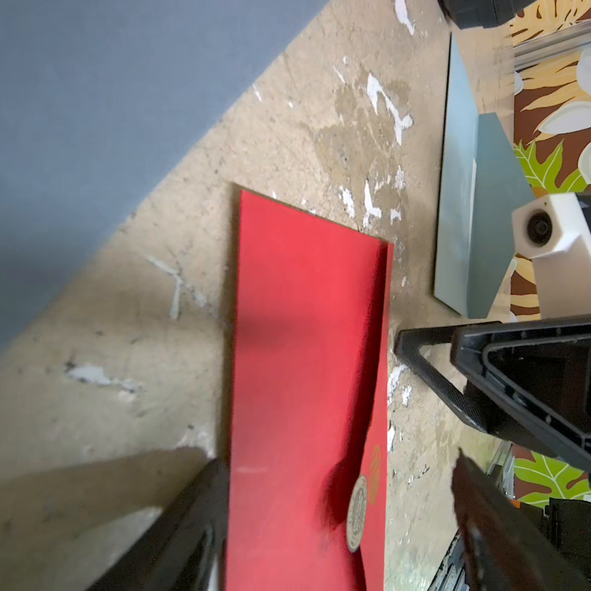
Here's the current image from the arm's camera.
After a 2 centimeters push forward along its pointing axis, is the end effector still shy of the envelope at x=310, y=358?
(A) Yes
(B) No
A

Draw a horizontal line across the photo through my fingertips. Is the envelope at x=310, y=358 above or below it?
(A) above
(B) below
A

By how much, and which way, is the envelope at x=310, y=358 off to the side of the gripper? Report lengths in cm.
Left: 1.3 centimeters

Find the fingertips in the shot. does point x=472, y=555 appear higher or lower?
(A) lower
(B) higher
A

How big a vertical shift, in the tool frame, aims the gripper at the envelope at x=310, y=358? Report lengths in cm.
Up: 0.8 centimeters

